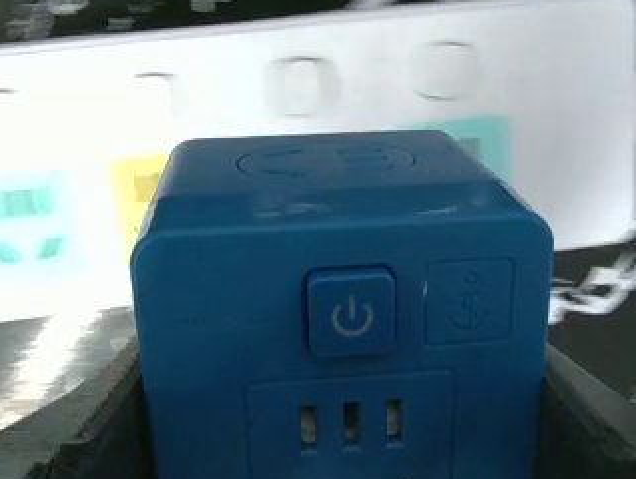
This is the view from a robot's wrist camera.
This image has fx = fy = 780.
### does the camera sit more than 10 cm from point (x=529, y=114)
Yes

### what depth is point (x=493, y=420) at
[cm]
About 11.3 cm.

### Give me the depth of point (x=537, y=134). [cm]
It's roughly 23.1 cm from the lens.

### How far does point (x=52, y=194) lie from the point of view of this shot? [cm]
I'd say 22.4 cm.

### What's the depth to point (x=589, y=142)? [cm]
It's about 23.3 cm away.

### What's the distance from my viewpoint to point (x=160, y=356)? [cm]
Approximately 10.7 cm.

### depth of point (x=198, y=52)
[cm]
That's 21.6 cm.

